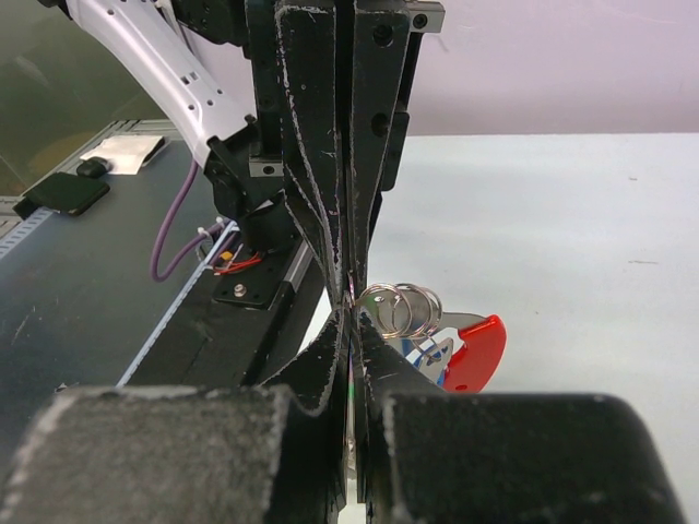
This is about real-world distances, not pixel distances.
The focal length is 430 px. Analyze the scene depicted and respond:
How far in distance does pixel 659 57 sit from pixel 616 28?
0.225ft

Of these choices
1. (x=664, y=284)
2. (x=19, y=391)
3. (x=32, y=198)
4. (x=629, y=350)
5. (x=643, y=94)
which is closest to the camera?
(x=629, y=350)

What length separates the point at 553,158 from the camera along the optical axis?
1.828 ft

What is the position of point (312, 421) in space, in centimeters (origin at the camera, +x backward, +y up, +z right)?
(-4.3, -1.6, -0.4)

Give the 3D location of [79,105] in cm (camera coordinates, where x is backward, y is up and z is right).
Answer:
(-96.1, 36.3, -62.6)

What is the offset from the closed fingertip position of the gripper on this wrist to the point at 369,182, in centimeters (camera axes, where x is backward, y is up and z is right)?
(-3.1, 5.1, 0.8)

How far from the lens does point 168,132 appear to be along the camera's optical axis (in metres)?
0.819

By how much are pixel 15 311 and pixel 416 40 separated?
1.926 ft

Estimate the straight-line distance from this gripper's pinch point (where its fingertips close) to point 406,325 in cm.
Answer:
3.6

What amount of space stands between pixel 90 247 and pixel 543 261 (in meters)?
0.592

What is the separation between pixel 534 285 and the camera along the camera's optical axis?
1.386ft

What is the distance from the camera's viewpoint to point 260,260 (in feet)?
1.641

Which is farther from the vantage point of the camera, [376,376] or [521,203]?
[521,203]

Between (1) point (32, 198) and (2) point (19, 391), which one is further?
(1) point (32, 198)

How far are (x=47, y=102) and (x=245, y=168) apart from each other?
84.3cm

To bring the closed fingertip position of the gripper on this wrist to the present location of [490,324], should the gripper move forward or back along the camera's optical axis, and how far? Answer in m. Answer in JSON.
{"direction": "forward", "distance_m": 0.048}

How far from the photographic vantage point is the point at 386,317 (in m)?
0.173

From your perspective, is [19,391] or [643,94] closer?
[19,391]

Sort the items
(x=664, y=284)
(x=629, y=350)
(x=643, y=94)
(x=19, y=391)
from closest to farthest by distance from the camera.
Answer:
1. (x=629, y=350)
2. (x=664, y=284)
3. (x=19, y=391)
4. (x=643, y=94)

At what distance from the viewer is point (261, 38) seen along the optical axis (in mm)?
171

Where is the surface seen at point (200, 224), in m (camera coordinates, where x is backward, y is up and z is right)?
(-0.594, 0.056, -0.214)

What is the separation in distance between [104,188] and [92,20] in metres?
0.358

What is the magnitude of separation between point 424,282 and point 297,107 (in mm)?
308

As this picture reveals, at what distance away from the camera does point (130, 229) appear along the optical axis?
614mm

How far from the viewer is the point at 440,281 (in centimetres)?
44.7

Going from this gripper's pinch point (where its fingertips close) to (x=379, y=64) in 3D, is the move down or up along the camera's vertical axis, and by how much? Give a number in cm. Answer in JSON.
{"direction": "up", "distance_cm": 9.4}

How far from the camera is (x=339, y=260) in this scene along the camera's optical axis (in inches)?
6.87
